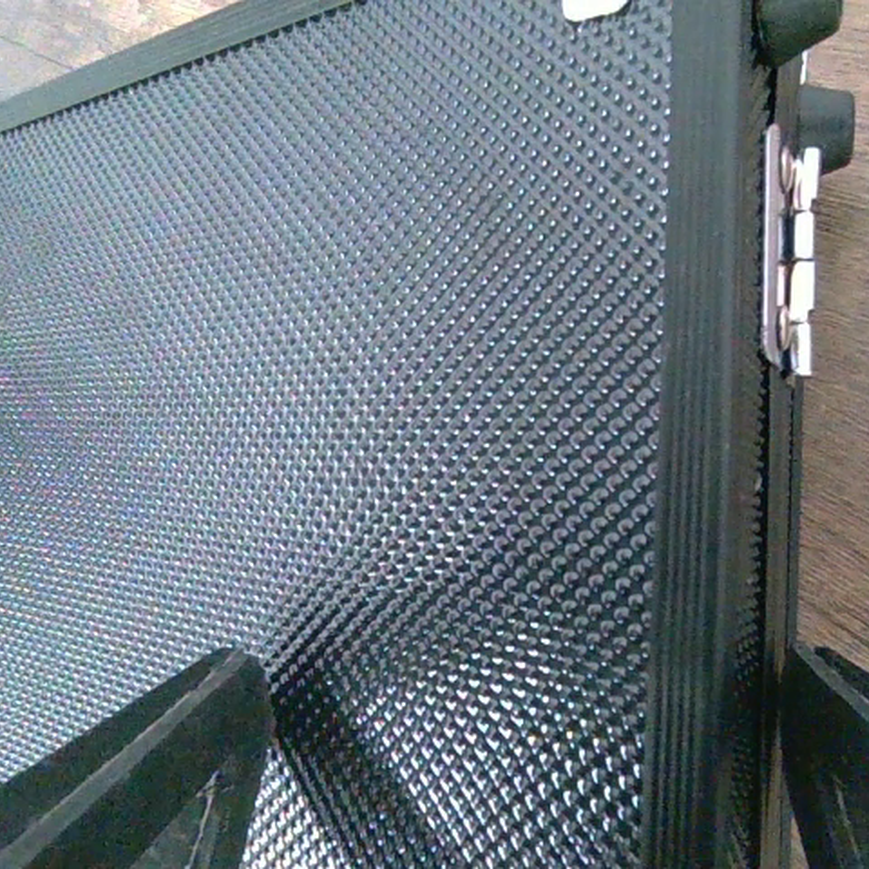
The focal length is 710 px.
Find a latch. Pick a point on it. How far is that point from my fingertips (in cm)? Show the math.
Where the fingertips would meet: at (522, 689), depth ≈ 9.5 cm
Latch: at (790, 176), depth ≈ 8.6 cm
Ahead = object depth - fingertip depth = 8.6 - 9.5 = -0.9 cm
Right of the fingertips ≈ 3.3 cm
Down from the fingertips ≈ -6.6 cm
Distance = sqrt(ahead^2 + right^2 + down^2) = sqrt((-0.9)^2 + 3.3^2 + (-6.6)^2) = 7.4 cm
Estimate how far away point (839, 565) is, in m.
0.120
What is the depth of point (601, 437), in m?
0.081
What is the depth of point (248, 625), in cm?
10.2
